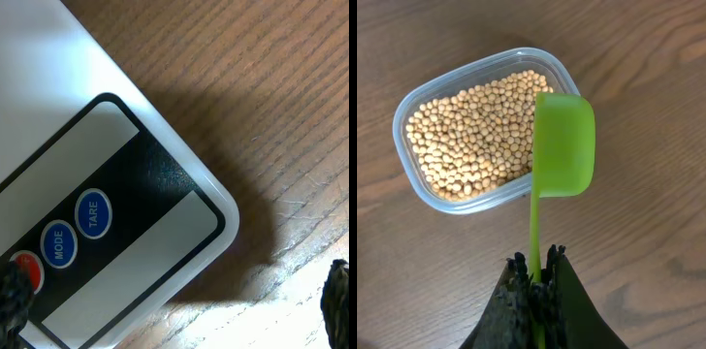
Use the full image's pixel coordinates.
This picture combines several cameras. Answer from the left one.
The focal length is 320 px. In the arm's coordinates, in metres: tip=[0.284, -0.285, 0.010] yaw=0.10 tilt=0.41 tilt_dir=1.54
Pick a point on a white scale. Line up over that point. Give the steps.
White scale: pixel (13, 116)
Spot straight below the gripper: (175, 278)
Error right in the picture ≈ -0.046 m
Error up in the picture ≈ 0.050 m
Picture right, in the arm's axes = (cos(yaw), sin(yaw)) = (cos(0.10), sin(0.10)) = (0.995, 0.100)
Picture up, in the arm's axes = (-sin(yaw), cos(yaw)) = (-0.100, 0.995)
Move = error right × picture right + error up × picture up = -0.046 × (0.995, 0.100) + 0.050 × (-0.100, 0.995) = (-0.051, 0.045) m
New position = tip + move = (0.284, -0.285) + (-0.051, 0.045) = (0.233, -0.240) m
Distance to move = √((-0.051)² + 0.045²) = 0.068 m
Lined up already (within 0.02 m)? 0.068 ≥ 0.02, so no
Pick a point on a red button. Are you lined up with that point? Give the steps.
Red button: pixel (30, 271)
Spot straight below the gripper: (175, 278)
Error right in the picture ≈ -0.044 m
Error up in the picture ≈ 0.004 m
Picture right, in the arm's axes = (cos(yaw), sin(yaw)) = (cos(0.10), sin(0.10)) = (0.995, 0.100)
Picture up, in the arm's axes = (-sin(yaw), cos(yaw)) = (-0.100, 0.995)
Move = error right × picture right + error up × picture up = -0.044 × (0.995, 0.100) + 0.004 × (-0.100, 0.995) = (-0.044, 0.000) m
New position = tip + move = (0.284, -0.285) + (-0.044, 0.000) = (0.240, -0.285) m
Distance to move = √((-0.044)² + 0.000²) = 0.044 m
Lined up (within 0.02 m)? 0.044 ≥ 0.02, so no
